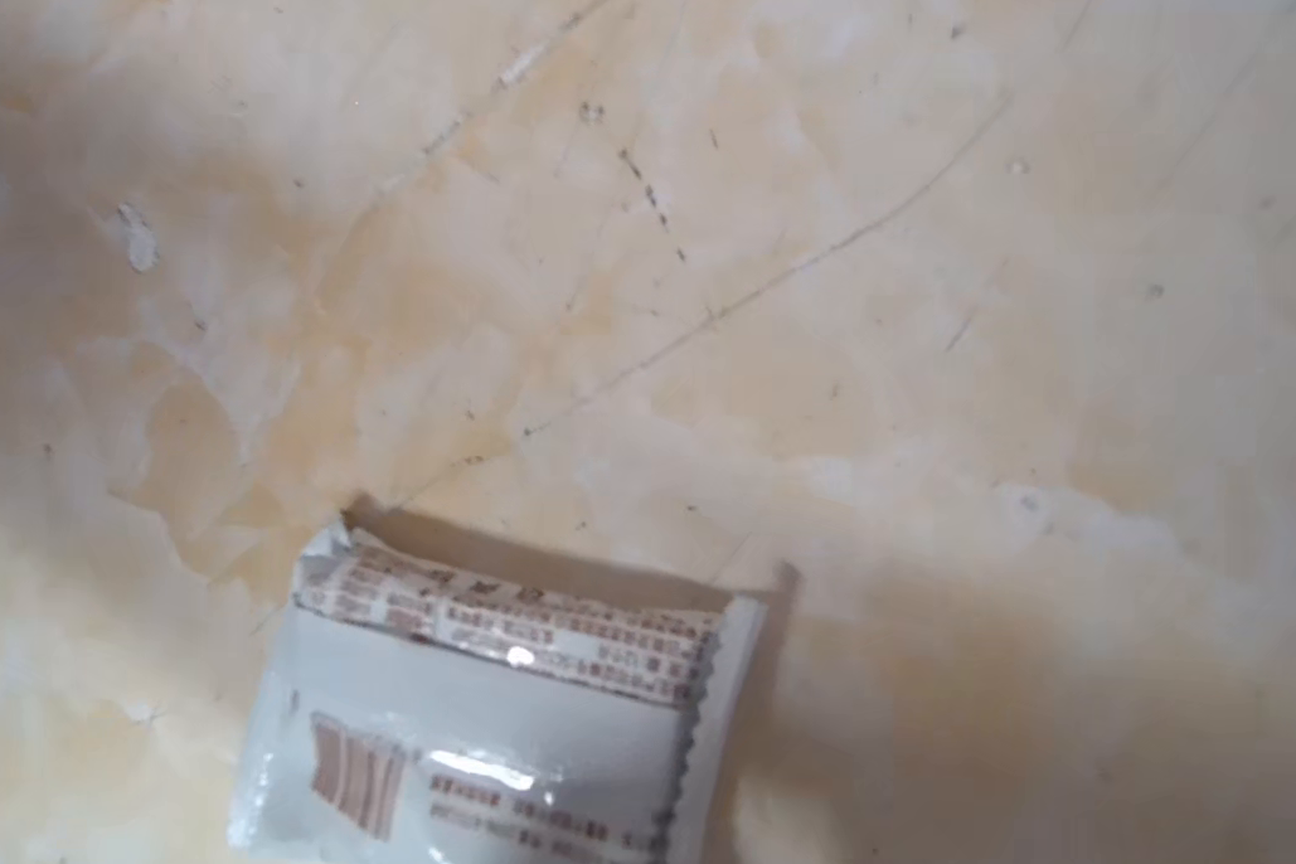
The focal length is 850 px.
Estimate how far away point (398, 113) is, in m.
0.155
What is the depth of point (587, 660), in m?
0.115
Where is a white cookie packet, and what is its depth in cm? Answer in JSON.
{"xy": [490, 729], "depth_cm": 11.6}
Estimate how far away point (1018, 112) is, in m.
0.115
